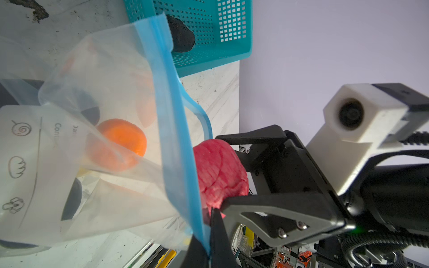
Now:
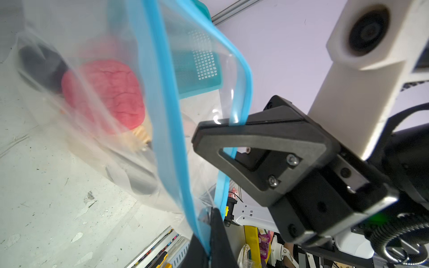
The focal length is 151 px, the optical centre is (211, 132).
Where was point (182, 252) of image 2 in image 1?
[186, 237]
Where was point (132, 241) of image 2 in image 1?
[136, 236]
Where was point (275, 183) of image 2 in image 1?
moved
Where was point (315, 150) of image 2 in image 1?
moved
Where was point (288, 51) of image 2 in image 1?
[339, 23]
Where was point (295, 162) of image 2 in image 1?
moved
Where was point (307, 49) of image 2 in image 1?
[367, 23]
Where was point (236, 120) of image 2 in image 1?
moved
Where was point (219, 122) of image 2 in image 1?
moved
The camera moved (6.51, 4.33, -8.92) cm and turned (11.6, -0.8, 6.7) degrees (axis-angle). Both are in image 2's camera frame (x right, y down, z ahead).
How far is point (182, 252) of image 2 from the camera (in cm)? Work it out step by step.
Same point in image 1: (186, 237)
Lens distortion: small, but non-square pixels can throw off triangulation
Estimated depth ≈ 50.6 cm
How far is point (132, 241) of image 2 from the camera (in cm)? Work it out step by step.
Same point in image 1: (136, 236)
Lens distortion: small, but non-square pixels can throw off triangulation
Estimated depth ≈ 37.6 cm
